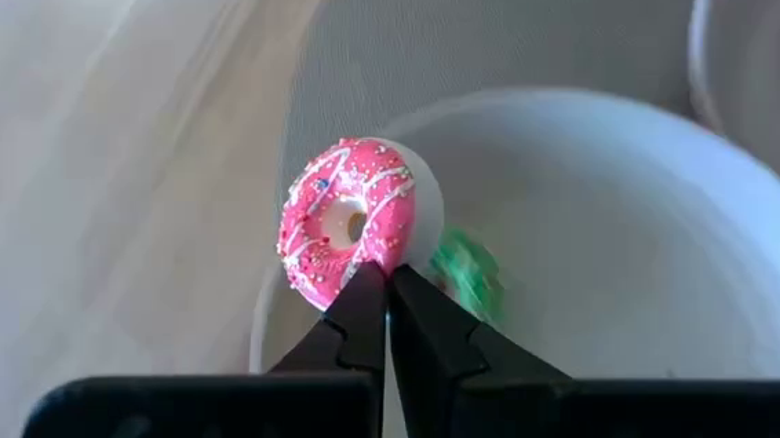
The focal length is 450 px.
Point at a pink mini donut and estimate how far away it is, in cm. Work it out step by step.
Location: (354, 186)
Endpoints: (321, 309), (377, 139)
Size in pixels = √((377 − 321)² + (309 − 139)²) = 179 px
Actual size ≈ 4.5 cm
Distance from the camera = focal length × actual size / size in pixels = 450 × 4.5 / 179 = 11.3 cm
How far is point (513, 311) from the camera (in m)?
0.177
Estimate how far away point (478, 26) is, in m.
0.202
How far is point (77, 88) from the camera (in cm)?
24.2
